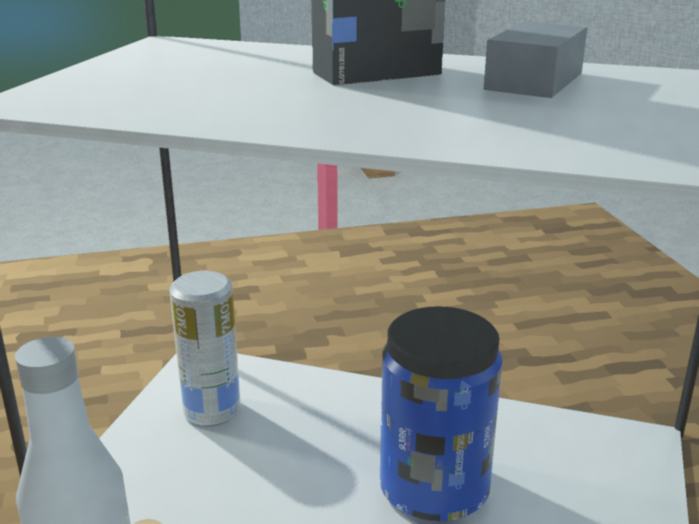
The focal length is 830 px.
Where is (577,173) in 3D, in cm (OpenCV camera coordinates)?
(11.4, -4.4, 41.1)

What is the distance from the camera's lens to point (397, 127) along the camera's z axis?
0.480 meters

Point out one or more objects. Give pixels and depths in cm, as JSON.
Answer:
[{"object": "block", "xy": [535, 58], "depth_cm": 53.4}, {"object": "can", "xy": [206, 347], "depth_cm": 70.3}, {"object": "jar", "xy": [439, 411], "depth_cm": 58.5}]

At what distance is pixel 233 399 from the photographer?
0.742 meters

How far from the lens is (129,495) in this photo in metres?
0.663

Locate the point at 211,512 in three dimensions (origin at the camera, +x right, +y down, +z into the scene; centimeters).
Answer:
(-10.8, 19.6, 64.6)

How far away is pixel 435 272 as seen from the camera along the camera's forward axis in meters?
1.036

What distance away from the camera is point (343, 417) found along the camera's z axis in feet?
2.477

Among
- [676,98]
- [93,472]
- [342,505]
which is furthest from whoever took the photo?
[342,505]

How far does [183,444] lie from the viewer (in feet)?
2.362

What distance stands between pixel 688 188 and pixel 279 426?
45.2 centimetres

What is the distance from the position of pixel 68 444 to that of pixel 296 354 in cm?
42.6

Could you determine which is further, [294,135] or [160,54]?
[160,54]

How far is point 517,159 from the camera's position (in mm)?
430

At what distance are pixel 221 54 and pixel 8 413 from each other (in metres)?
0.317

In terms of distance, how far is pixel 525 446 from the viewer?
28.27 inches

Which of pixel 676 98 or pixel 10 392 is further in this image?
pixel 10 392

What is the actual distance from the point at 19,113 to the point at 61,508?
23.6 cm
